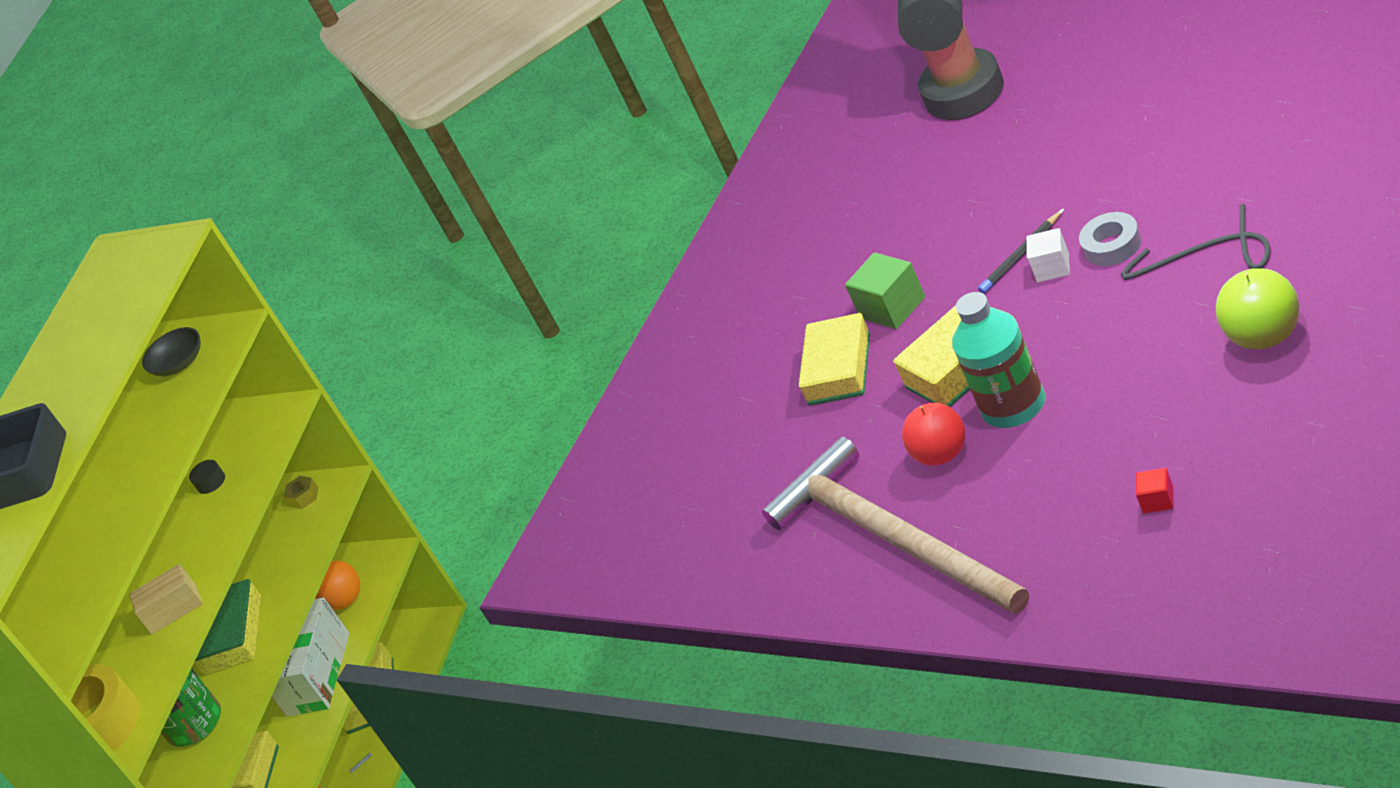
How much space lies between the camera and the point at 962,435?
7.762 feet

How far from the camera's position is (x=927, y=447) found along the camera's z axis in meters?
2.354

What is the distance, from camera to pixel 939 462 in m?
2.367

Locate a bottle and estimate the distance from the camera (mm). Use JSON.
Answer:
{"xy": [996, 363], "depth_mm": 2334}

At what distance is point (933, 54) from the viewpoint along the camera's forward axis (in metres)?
2.738

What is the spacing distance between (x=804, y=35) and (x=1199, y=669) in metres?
2.279

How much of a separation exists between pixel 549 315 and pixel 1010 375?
1585mm

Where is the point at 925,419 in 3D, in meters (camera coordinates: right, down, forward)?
(0.215, 0.024, 2.359)

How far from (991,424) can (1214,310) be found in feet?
0.796

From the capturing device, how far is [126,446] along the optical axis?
9.877 feet

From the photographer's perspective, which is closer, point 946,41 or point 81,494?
point 946,41

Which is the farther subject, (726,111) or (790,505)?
(726,111)

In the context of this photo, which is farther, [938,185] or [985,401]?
[938,185]

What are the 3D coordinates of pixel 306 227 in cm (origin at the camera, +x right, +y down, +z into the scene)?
(-69.4, -29.3, 436.0)

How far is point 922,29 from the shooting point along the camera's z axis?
2698 millimetres

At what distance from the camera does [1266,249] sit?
7.950 feet

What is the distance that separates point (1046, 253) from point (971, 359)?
21.8cm

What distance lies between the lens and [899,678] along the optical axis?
3.082m
